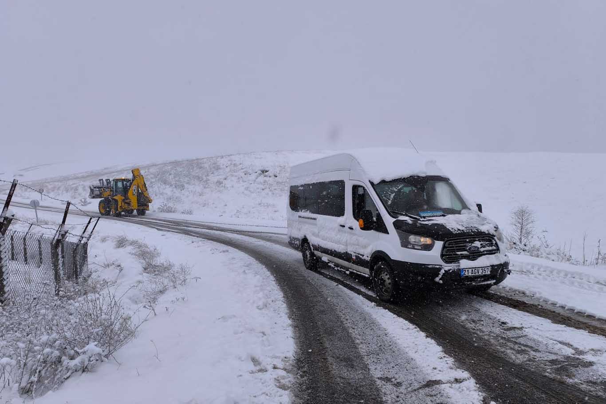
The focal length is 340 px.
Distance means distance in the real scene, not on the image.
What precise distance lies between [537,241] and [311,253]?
15.6m

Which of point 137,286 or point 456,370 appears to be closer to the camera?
point 456,370

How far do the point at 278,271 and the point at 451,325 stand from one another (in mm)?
4327

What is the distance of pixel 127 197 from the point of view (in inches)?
920

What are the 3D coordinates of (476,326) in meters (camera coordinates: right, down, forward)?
(2.33, 1.67, 4.54)

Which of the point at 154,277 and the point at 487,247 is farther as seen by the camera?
the point at 154,277

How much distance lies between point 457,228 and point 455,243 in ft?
0.81

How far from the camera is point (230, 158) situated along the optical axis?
45.1 meters

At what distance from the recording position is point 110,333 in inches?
152

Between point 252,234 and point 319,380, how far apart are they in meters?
11.2

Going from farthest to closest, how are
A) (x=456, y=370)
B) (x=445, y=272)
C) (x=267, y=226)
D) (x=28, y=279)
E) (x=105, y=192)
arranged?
(x=105, y=192)
(x=267, y=226)
(x=28, y=279)
(x=445, y=272)
(x=456, y=370)

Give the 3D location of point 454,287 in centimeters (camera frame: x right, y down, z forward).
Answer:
(222, 124, 494)

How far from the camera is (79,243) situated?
7.54 metres

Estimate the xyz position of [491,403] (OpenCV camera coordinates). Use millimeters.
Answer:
(1593, 1706, 2857)

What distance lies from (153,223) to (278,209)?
9778 mm

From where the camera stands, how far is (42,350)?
3.65 metres

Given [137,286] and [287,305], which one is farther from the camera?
[137,286]

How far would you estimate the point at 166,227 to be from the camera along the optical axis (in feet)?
53.9

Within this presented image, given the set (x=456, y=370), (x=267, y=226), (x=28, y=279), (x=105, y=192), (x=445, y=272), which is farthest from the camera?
(x=105, y=192)

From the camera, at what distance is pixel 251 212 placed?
83.5 ft

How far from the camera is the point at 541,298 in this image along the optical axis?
5.55m

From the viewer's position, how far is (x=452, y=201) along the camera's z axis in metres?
5.95

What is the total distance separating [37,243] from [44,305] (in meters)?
4.28
